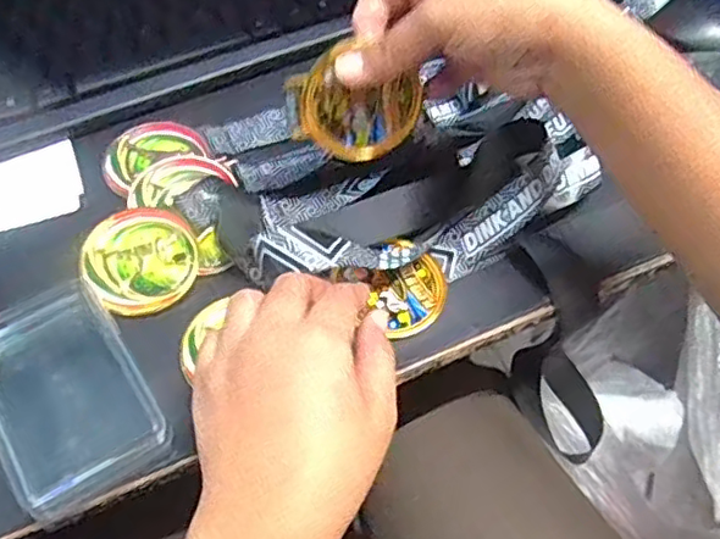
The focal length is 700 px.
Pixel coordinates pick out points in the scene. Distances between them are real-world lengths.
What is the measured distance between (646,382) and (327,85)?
587mm

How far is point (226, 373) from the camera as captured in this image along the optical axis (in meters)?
0.29

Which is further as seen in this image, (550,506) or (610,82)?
(550,506)

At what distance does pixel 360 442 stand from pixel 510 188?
17.6 cm

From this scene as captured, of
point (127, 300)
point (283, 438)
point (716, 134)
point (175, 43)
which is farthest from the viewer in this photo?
point (175, 43)

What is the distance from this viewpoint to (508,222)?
38.9 centimetres

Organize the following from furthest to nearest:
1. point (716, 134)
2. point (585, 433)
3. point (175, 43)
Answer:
point (585, 433), point (175, 43), point (716, 134)

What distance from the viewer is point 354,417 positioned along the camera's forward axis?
10.99 inches

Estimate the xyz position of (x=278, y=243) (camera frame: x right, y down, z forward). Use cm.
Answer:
(-4.0, -1.3, 35.0)

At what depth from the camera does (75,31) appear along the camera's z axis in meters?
0.46

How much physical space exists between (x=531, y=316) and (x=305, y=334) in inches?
6.33

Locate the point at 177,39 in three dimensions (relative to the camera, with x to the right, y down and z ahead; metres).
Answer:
(-0.121, -0.153, 0.466)

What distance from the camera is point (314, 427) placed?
0.27 metres

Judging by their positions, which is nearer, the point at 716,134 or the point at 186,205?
the point at 716,134

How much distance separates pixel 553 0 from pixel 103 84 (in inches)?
11.31

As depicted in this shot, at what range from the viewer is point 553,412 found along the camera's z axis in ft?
1.79

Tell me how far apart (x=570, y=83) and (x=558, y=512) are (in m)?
0.29

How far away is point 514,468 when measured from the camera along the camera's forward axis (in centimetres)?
47.2

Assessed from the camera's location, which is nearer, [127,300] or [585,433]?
[127,300]

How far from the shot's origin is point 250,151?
43.7cm

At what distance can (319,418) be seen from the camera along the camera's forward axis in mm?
272

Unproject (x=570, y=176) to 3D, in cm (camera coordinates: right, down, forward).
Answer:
(12.5, -5.5, 41.6)
